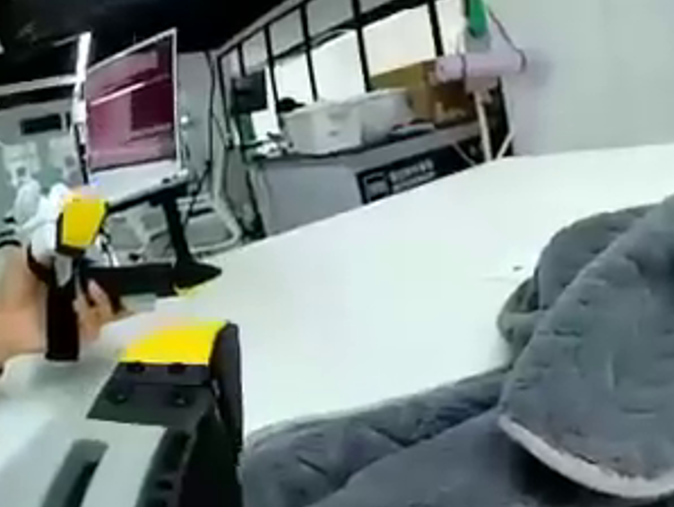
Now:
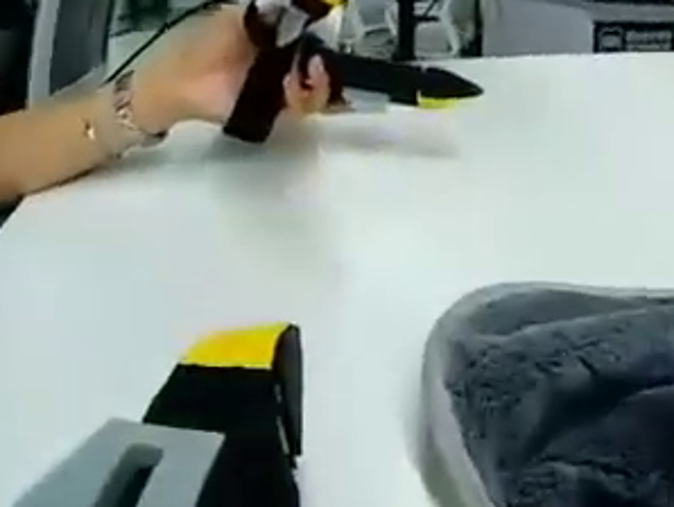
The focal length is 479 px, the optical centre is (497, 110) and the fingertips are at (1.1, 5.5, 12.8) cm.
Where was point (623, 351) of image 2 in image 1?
[327, 448]
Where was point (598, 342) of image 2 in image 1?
[306, 446]
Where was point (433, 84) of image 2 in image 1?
[184, 275]
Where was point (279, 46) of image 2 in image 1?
[60, 285]
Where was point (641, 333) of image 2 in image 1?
[336, 433]
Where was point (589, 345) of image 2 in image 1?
[299, 448]
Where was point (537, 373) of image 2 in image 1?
[270, 475]
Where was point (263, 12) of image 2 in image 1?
[38, 260]
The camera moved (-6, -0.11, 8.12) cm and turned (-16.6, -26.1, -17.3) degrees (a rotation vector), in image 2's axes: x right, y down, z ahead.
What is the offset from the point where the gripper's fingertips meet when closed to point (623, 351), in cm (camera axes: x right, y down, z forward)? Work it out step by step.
Same point in image 1: (327, 448)
Lens distortion: too large to triangulate
Depth ≈ 13.4 cm
Right of the camera ≈ 4.0 cm
Down from the camera ≈ 7.7 cm
From the fingertips = (right, down, depth) - fingertips = (4.0, 7.7, 13.4) - (1.1, 5.5, 12.8) = (2.9, 2.2, 0.6) cm
Would the fingertips close on that exact spot? no
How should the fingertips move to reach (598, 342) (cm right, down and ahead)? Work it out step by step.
Same point in image 1: (306, 446)
Lens distortion: too large to triangulate
Depth ≈ 13.7 cm
Right of the camera ≈ 3.2 cm
Down from the camera ≈ 7.4 cm
From the fingertips = (right, down, depth) - fingertips = (3.2, 7.4, 13.7) - (1.1, 5.5, 12.8) = (2.1, 1.9, 0.9) cm
Would the fingertips close on that exact spot? no
